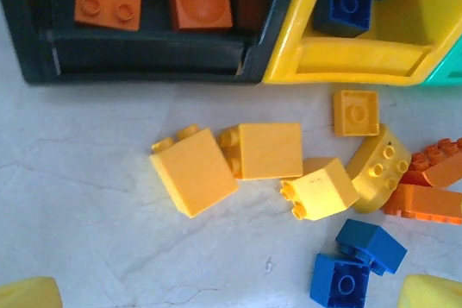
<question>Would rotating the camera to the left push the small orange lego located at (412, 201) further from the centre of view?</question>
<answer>yes</answer>
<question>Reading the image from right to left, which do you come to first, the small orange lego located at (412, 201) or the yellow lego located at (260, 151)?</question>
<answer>the small orange lego</answer>
